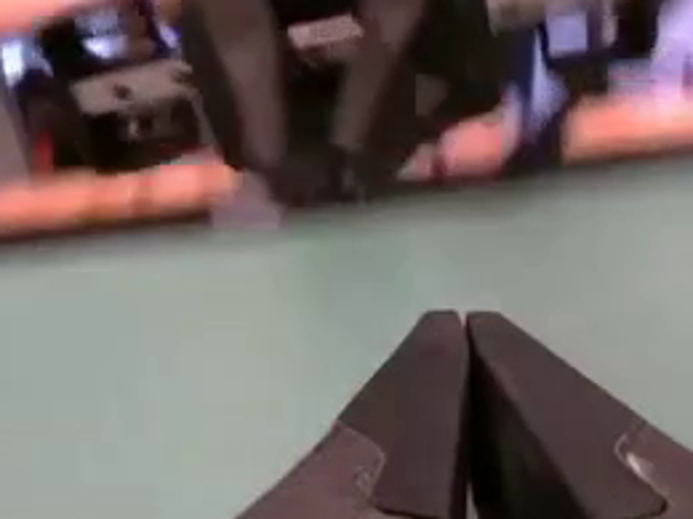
**What distance is point (619, 163) from the camera at? (Unit: meters) Format: JSON**
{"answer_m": 0.678}

**Point (481, 262) is how far from the camera? (Unit: meters) Format: JSON**
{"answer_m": 0.576}

**I'm wondering how far point (363, 472) is from point (129, 283). (Unit: meters) Format: JSON**
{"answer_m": 0.599}

**How far from the camera would you say point (363, 472) is? (Unit: meters) Format: JSON**
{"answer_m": 0.067}

**depth from camera for point (129, 283)
(Unit: meters) Format: JSON**
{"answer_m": 0.644}

